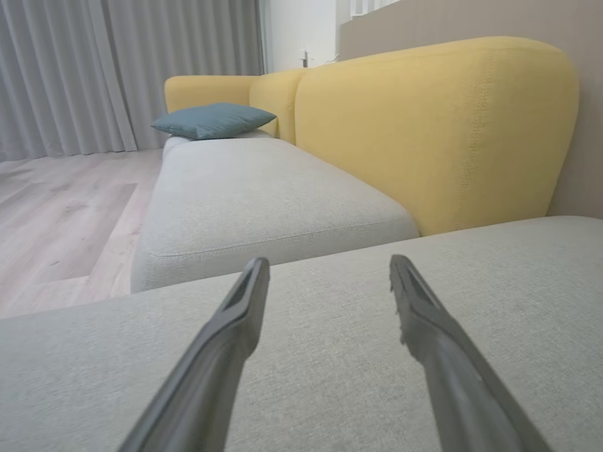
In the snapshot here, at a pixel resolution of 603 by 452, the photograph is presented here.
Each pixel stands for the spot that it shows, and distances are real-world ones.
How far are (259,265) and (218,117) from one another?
5.332ft

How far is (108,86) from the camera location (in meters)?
3.032

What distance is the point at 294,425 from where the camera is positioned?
18.5 centimetres

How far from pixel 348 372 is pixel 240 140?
1.303 m

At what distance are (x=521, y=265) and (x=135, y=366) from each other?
411 mm

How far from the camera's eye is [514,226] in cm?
49.1

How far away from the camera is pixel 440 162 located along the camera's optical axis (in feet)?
2.014

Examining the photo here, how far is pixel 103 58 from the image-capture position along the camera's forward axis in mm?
2950

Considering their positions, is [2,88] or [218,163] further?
[2,88]

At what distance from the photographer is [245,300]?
8.1cm

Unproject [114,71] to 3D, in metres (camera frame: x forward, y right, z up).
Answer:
(3.008, -1.744, 1.445)

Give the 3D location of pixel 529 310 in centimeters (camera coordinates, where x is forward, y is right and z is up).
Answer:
(26.6, 21.5, -8.0)

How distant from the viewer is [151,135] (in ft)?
10.908

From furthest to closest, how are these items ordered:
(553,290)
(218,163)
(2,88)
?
(2,88) → (218,163) → (553,290)

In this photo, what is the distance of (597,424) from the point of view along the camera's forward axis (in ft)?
0.548

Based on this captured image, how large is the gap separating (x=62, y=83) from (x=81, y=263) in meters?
2.664

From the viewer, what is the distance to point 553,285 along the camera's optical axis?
0.980ft

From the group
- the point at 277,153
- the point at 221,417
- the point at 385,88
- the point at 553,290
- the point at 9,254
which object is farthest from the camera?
the point at 9,254

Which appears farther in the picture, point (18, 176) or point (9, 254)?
point (18, 176)

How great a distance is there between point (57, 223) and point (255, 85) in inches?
61.76

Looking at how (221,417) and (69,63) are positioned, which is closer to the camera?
(221,417)

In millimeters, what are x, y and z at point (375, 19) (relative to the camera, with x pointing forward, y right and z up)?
(1301, 314, 880)

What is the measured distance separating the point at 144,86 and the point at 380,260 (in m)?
3.516
